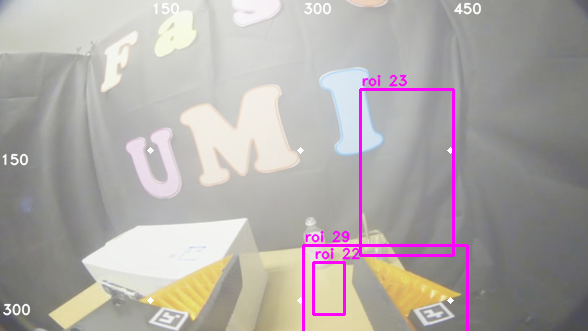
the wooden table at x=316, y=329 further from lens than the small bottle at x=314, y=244 No.
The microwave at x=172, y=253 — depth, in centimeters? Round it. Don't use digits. Forty-two centimetres.
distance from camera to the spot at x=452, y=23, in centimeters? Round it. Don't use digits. Fifty-two centimetres.
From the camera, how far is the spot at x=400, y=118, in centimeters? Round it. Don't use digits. Sixty-six centimetres.
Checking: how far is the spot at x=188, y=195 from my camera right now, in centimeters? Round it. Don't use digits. Eighty centimetres.
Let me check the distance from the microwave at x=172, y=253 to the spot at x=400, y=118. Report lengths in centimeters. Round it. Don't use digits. Seventy-five centimetres.
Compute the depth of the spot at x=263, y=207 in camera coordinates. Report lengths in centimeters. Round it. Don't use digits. Seventy-seven centimetres.
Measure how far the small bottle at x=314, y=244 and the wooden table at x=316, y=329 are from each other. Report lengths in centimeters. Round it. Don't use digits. Twenty-nine centimetres.
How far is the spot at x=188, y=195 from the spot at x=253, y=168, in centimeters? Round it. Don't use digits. Twenty-nine centimetres.
